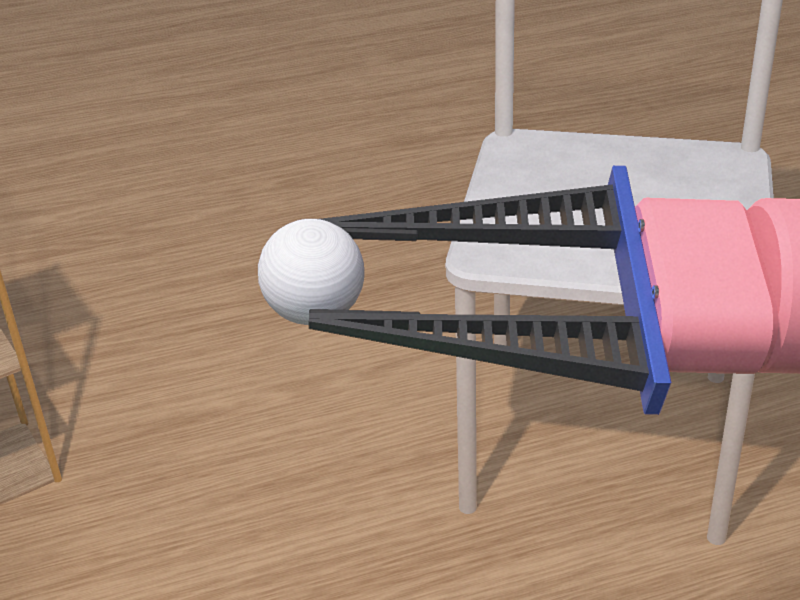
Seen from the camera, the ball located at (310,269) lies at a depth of 424 mm.
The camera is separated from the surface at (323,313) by 428 mm.
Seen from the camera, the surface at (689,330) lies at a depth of 419 mm.
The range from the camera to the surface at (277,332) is 2250 mm.
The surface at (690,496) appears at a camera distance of 1864 mm.
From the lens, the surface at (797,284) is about 420 mm away.
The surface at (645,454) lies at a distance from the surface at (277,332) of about 730 mm.
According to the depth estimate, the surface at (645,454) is 1944 mm from the camera.
